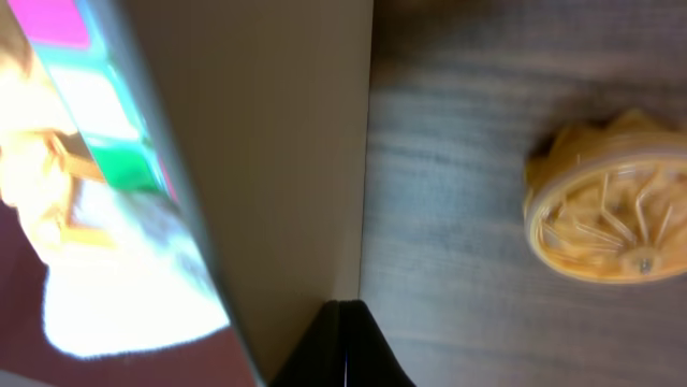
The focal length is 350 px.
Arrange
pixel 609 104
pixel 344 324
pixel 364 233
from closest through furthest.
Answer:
1. pixel 344 324
2. pixel 609 104
3. pixel 364 233

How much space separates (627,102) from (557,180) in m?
0.031

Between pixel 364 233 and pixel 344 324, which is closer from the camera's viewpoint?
pixel 344 324

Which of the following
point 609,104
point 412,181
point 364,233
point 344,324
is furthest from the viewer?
point 364,233

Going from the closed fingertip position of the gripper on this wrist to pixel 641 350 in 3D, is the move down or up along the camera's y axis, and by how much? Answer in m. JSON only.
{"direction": "down", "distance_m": 0.042}

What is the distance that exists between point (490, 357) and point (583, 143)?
15.4cm

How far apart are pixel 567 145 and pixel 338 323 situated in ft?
0.281

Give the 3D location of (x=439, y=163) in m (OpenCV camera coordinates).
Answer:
(0.037, -0.010, 0.130)

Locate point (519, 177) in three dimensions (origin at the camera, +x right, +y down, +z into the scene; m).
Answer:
(0.064, -0.005, 0.124)

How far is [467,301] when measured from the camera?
17.7cm

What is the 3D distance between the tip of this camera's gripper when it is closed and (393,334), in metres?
0.136

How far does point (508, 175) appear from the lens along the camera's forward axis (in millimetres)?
125

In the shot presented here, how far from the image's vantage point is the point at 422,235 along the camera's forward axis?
6.13 inches

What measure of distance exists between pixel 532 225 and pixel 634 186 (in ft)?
0.089

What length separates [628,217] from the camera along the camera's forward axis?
96 mm

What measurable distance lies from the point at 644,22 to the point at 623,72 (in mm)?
13

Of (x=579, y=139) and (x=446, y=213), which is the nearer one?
(x=579, y=139)

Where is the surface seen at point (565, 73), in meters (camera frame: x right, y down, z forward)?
(0.065, -0.034, 0.100)

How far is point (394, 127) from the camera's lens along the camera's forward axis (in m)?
0.125

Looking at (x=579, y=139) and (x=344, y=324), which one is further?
(x=579, y=139)

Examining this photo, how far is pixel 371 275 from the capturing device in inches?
7.18

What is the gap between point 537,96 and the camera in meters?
0.105

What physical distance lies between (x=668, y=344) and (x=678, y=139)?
0.412 ft

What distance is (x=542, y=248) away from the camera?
0.112 meters

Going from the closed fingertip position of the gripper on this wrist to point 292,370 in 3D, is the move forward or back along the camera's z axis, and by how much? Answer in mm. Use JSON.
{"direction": "back", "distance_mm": 36}

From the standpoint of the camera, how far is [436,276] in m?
0.170

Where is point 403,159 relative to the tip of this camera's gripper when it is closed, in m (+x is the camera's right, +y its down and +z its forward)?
(0.024, -0.047, 0.038)
